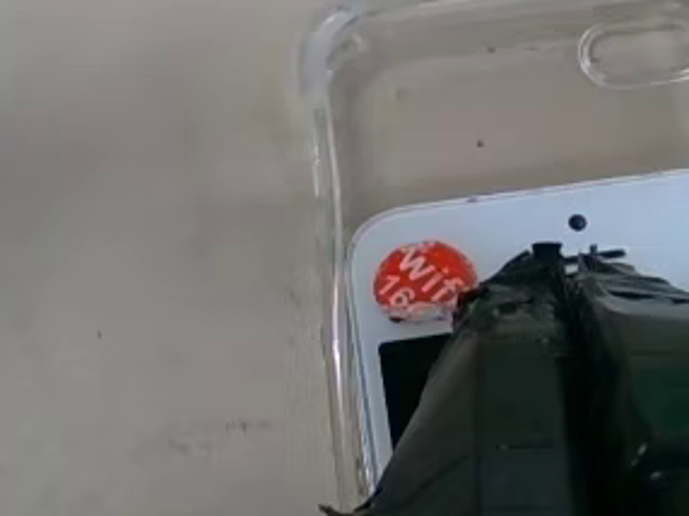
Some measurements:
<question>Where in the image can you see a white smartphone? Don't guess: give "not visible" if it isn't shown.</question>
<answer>(673,227)</answer>
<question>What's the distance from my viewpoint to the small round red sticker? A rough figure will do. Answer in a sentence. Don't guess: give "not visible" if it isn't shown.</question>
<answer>I'd say 101 mm.</answer>
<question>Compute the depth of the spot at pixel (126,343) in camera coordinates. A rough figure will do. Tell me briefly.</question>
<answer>Maybe 107 mm.</answer>
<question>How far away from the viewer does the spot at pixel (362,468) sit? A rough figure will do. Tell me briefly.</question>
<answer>101 mm, roughly.</answer>
